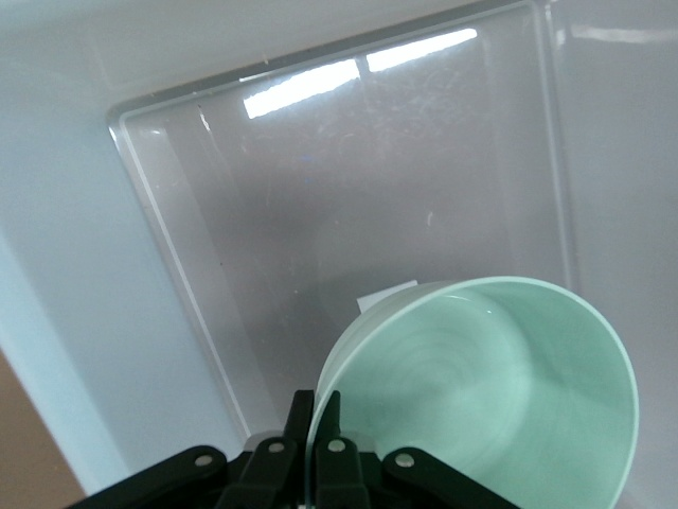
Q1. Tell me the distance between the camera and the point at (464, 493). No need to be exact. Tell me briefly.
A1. Looks like 0.10 m.

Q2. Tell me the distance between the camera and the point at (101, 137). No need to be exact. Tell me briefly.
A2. Looks like 0.20 m.

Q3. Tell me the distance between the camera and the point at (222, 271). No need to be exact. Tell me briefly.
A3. Looks like 0.22 m.

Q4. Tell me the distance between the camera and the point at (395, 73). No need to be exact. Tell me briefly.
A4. Looks like 0.20 m.

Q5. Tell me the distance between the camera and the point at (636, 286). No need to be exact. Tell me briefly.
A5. Looks like 0.24 m.

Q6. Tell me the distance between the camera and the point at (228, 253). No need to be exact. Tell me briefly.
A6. Looks like 0.22 m.

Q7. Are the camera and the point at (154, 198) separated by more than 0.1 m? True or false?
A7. true

